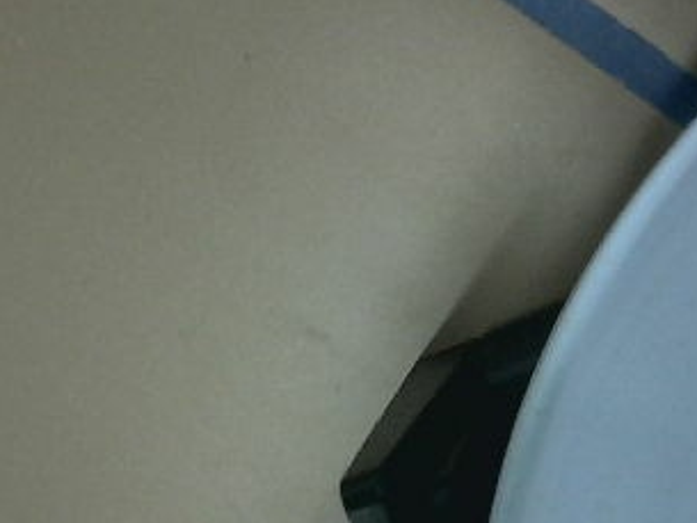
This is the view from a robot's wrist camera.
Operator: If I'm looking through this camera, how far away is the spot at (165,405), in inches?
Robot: 10.0
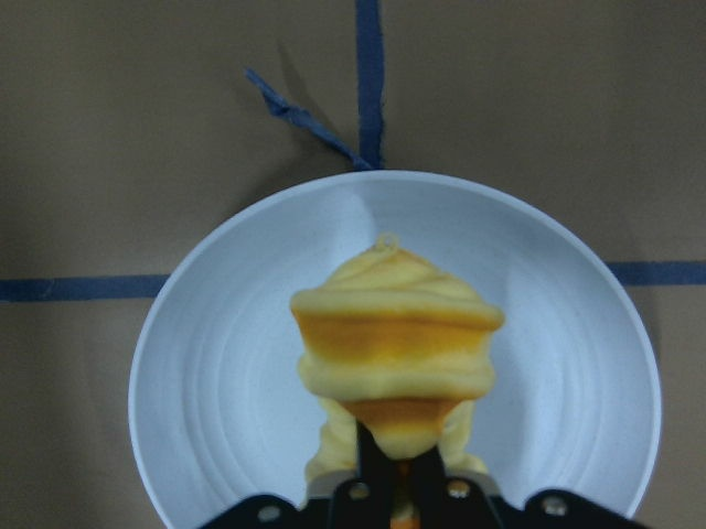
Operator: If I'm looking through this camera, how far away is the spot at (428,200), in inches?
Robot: 7.2
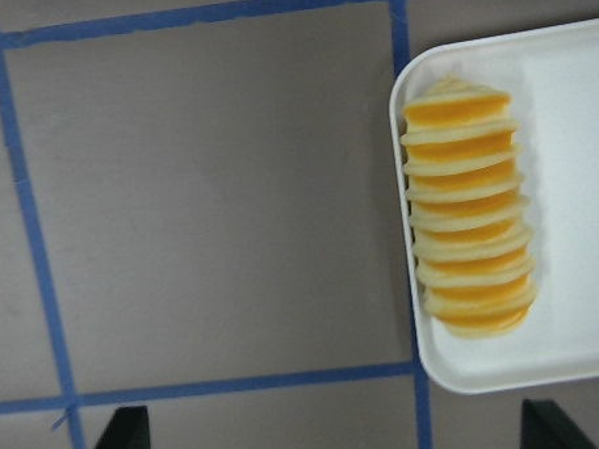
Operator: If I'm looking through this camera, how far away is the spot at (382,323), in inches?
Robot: 15.9
